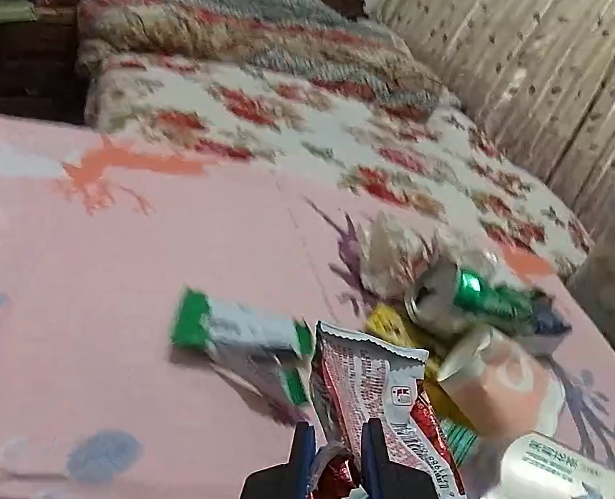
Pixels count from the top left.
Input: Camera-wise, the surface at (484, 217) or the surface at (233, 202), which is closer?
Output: the surface at (233, 202)
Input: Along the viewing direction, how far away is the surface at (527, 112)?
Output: about 1.61 meters
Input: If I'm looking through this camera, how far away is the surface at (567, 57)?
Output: about 1.42 meters
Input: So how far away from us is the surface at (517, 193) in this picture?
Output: about 1.34 meters
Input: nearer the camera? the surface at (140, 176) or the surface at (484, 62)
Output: the surface at (140, 176)
